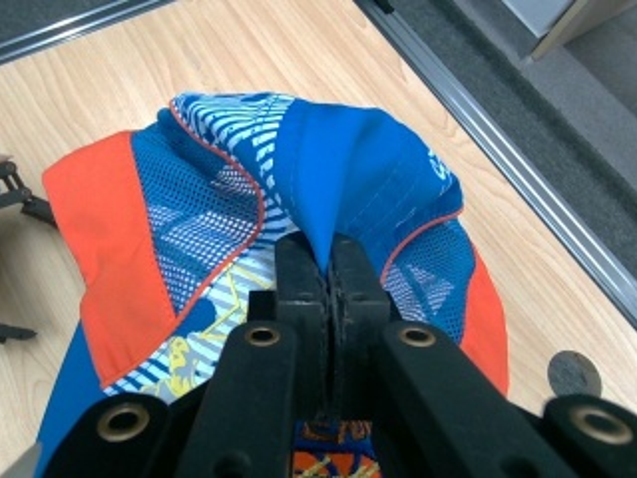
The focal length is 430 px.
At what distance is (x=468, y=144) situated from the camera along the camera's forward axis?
0.482m

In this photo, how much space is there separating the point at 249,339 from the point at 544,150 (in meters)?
1.415

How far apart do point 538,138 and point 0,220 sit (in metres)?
1.346

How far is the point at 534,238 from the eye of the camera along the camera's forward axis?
453 millimetres

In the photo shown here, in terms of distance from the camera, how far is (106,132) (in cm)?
40.7

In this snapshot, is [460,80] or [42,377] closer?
[42,377]

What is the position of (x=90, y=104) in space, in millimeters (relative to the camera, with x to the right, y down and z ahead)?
(-230, -136, 414)

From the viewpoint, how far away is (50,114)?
402 millimetres

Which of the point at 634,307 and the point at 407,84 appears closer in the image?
the point at 407,84

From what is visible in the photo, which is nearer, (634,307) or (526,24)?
(634,307)

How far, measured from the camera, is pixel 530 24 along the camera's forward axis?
1.345m

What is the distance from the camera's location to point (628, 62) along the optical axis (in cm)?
148.4

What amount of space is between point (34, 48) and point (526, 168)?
1395 mm

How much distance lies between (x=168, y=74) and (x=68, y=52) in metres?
0.108

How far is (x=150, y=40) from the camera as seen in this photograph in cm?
45.6

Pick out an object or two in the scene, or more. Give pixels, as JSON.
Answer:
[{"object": "blue cloth", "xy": [335, 158]}]

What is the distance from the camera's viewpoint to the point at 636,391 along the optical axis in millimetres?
413

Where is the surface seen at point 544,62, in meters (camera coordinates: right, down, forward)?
(0.704, -0.553, 1.422)
